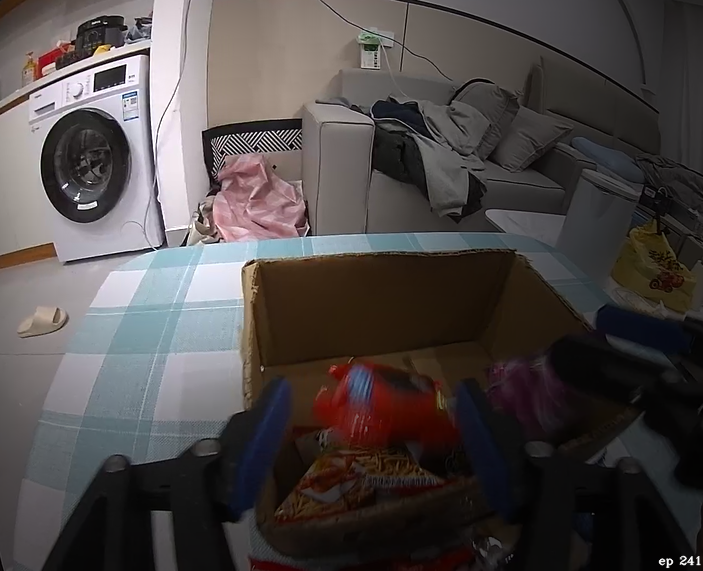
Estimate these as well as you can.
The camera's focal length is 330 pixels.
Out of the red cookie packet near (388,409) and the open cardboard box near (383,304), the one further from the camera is the open cardboard box.
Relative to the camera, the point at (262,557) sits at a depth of 17 centimetres.
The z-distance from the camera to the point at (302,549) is 13 centimetres.
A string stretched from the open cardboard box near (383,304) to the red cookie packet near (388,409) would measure 13 centimetres.
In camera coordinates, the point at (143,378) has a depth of 29 centimetres.
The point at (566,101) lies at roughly 204 centimetres from the camera.
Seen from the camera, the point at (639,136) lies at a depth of 233 centimetres.
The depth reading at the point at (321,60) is 179 centimetres.
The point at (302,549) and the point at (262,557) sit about 8 centimetres from each other.
